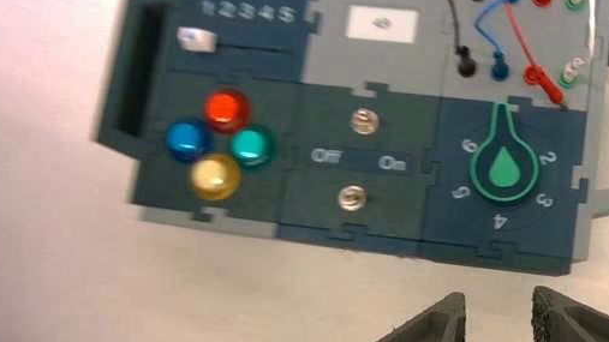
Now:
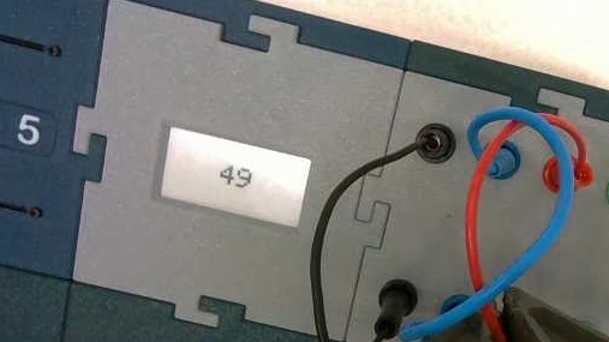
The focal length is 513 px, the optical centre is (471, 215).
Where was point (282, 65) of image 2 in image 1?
out of view
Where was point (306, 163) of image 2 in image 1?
[416, 13]
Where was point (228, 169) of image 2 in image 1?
[377, 20]
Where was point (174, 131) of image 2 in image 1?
[352, 6]
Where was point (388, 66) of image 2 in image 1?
out of view
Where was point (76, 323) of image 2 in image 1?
[303, 104]
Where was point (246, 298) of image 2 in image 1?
[389, 80]
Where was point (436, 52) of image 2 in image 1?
out of view
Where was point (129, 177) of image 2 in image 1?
[331, 29]
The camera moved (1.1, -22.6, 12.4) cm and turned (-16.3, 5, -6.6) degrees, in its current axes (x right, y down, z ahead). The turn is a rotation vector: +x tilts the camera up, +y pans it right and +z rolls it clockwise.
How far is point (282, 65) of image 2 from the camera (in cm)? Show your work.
In image 1: out of view, so can't triangulate
Depth ≈ 17.1 cm
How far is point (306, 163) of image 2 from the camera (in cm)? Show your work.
In image 1: (416, 13)
Lens distortion: small
With the camera's turn undone = (416, 13) rotated by (16.3, -5, 6.6) degrees = (394, -196)
Parallax in y = -196 − 163 = -359 px
Pixels from centre = -196 − 215 = -411 px
Depth = (focal length × move down − pixels from centre × move ahead) / parallax = (513 × (-22.6) − (-411) × 12.4) / (-359) = (-11593.8 − (-5096.4)) / (-359) = -6497.4 / (-359) = 18.1 cm
